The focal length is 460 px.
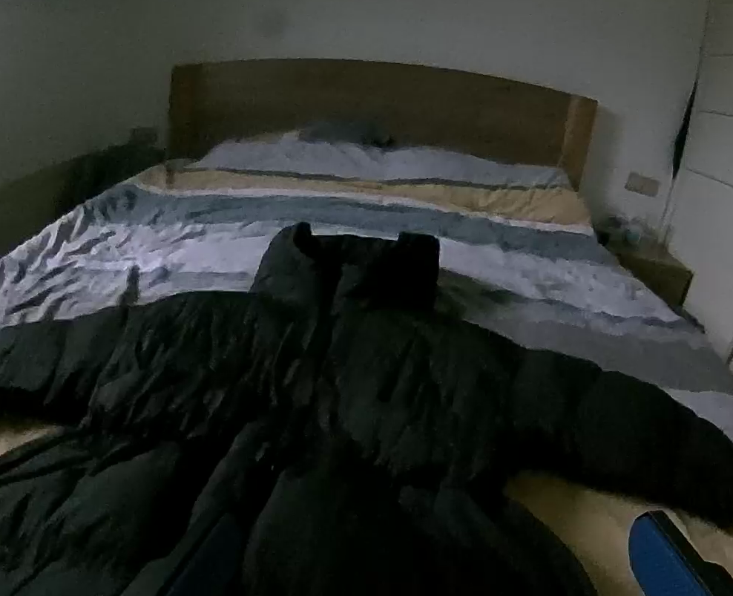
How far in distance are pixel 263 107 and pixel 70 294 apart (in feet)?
4.427

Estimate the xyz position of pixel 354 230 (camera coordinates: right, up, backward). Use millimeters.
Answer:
(-32, 168, -1131)

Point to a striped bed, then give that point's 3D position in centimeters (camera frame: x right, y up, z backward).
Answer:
(499, 228), at (38.8, 21.5, -131.5)

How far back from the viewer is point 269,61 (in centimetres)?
175.4

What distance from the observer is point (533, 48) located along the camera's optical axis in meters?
1.642

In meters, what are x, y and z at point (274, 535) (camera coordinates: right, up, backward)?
(-0.067, -0.154, -0.272)

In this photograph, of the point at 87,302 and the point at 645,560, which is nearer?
the point at 645,560

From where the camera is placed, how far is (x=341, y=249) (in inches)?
29.45

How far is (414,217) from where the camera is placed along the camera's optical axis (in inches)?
51.04

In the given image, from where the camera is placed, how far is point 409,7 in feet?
5.376

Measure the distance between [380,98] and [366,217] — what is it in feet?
2.653

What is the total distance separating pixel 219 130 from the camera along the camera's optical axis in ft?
6.172

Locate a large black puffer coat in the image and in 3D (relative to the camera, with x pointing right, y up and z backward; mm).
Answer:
[350,435], at (-16, -120, -391)

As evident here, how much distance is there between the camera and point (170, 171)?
1616mm

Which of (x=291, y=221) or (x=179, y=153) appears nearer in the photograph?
(x=291, y=221)

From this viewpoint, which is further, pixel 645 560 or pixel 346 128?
pixel 346 128

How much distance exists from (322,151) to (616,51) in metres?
1.332

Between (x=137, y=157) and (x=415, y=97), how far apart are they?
1258 millimetres

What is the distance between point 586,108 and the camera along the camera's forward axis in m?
1.659
